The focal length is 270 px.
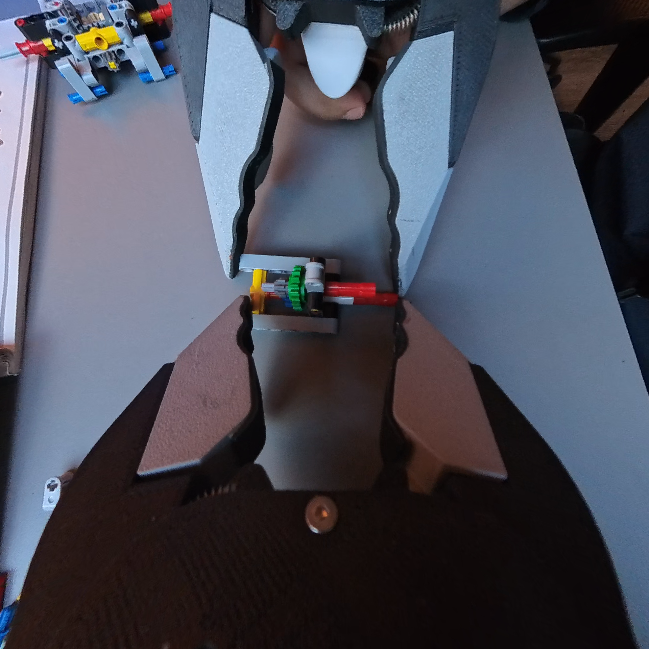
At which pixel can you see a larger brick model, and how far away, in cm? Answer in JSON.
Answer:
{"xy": [98, 45], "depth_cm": 17.6}

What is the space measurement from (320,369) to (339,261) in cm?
6.0

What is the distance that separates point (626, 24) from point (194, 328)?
411mm

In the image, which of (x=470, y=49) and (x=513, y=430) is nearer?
(x=513, y=430)

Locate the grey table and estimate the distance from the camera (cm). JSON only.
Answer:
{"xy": [123, 245], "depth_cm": 16.5}

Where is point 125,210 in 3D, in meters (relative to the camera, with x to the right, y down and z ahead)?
(-0.125, -0.071, 0.170)

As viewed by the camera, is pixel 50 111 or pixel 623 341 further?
pixel 50 111

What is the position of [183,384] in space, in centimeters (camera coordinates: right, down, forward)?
(-4.2, 1.8, 8.2)

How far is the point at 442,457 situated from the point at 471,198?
16.3 centimetres

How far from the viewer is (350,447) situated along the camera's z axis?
13.7 centimetres

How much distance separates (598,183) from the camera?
0.207m

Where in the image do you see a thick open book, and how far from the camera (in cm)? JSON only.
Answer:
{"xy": [17, 175], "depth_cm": 17.1}

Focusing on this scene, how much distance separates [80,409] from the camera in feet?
0.470

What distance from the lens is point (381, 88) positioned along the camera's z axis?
10.0cm

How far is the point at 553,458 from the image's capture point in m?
0.063

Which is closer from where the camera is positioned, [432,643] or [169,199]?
[432,643]

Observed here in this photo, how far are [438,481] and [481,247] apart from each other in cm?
14.3

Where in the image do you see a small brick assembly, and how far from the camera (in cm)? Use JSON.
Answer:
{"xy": [298, 291], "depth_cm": 12.7}

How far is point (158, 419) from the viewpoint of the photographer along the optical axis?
0.235ft

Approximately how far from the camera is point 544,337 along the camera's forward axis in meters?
0.147

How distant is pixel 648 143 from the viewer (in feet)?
0.592
